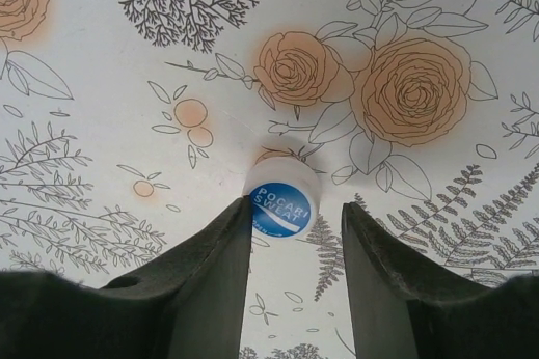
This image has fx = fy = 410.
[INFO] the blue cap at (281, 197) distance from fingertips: 9mm.
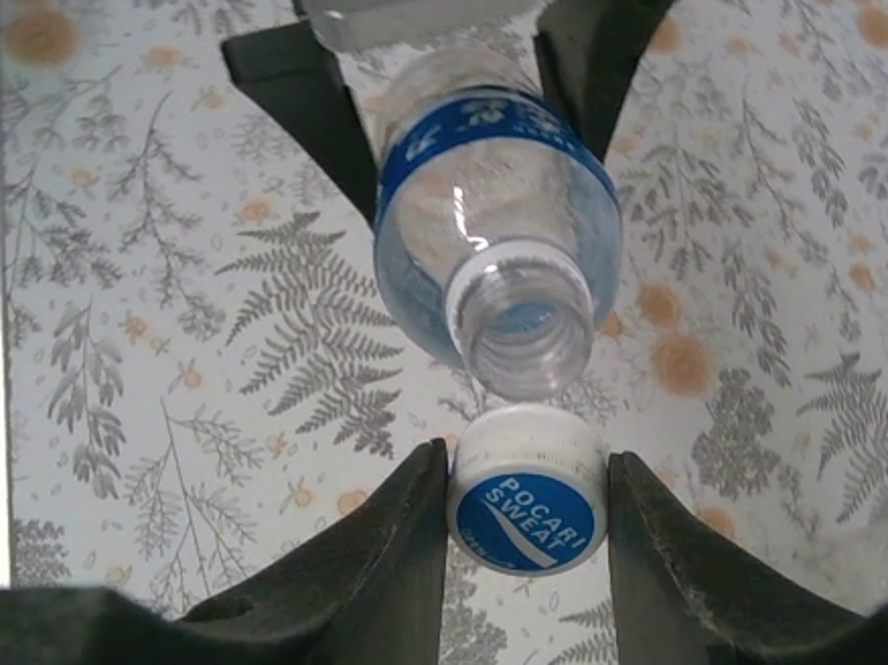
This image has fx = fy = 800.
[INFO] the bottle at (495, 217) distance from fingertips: 58mm.
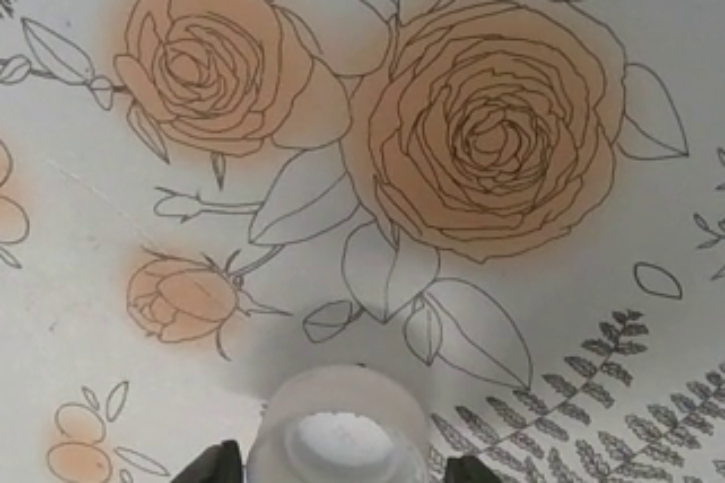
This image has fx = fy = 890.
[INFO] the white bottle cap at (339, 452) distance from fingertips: 3mm.
